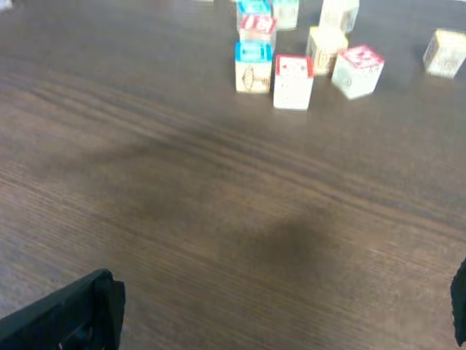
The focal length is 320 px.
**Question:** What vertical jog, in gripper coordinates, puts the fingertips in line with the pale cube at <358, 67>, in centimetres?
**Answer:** Shift 4.3 centimetres up.

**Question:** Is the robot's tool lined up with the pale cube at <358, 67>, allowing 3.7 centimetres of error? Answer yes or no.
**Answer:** no

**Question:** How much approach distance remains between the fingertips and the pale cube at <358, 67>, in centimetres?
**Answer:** About 20.9 centimetres along the axis.

